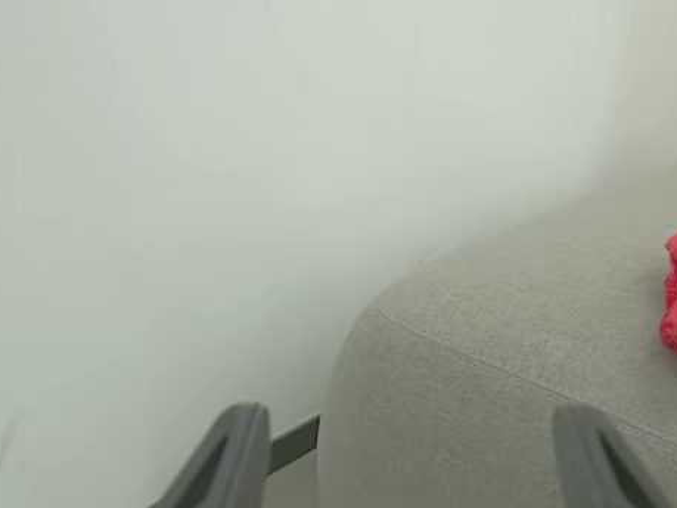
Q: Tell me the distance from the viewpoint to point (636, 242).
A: 25.2 in
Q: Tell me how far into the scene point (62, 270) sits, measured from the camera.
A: 26.9 in
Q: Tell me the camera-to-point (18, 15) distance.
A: 24.0 in
